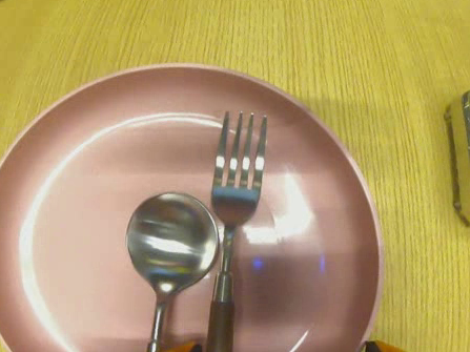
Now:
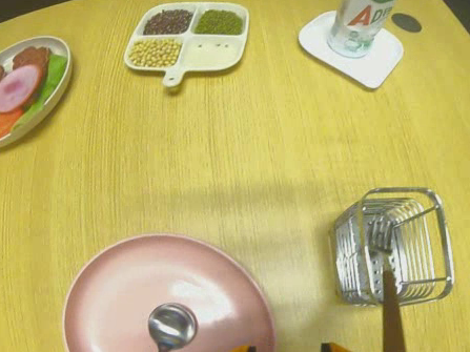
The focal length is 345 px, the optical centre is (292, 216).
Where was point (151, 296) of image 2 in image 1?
[150, 175]
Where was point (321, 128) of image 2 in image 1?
[424, 8]
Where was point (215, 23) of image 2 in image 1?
out of view
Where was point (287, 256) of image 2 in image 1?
[387, 132]
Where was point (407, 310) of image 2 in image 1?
out of view
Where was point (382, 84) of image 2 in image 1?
out of view
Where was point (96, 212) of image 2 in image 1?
[96, 47]
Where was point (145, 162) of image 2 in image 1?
out of view
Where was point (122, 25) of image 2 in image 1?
out of view
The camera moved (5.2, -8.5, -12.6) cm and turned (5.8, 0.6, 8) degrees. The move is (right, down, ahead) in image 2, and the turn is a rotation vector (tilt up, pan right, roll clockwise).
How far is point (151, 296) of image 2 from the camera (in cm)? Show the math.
In image 1: (150, 175)
Lens distortion: too large to triangulate
Estimated depth ≈ 28.7 cm
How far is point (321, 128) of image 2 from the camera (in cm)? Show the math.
In image 1: (424, 8)
Lens distortion: too large to triangulate
Estimated depth ≈ 38.4 cm
